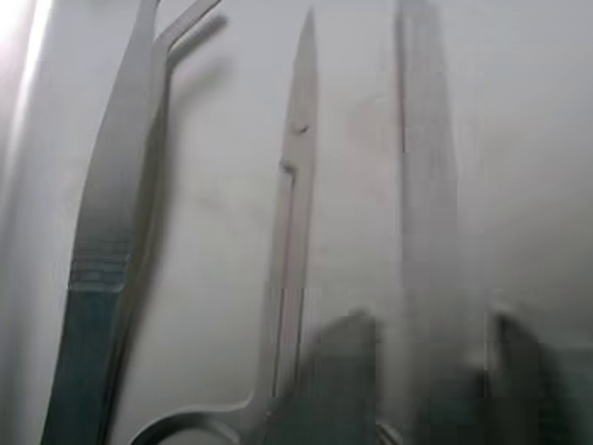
farther target (the point at (349, 22), the point at (357, 201)): the point at (349, 22)
the straight slim instrument @ (423, 143) camera distance: 12.7 centimeters
viewer distance to the point at (313, 296): 11.1 centimeters
the point at (313, 296) to the point at (276, 435) dist: 4.3 centimeters
the point at (546, 221) to the point at (496, 248) straight line: 1.1 centimeters
closer to camera (the point at (546, 221) vs the point at (276, 435)): the point at (276, 435)
the point at (573, 192) depth: 12.0 centimeters
measured depth of the point at (496, 248): 11.5 centimeters
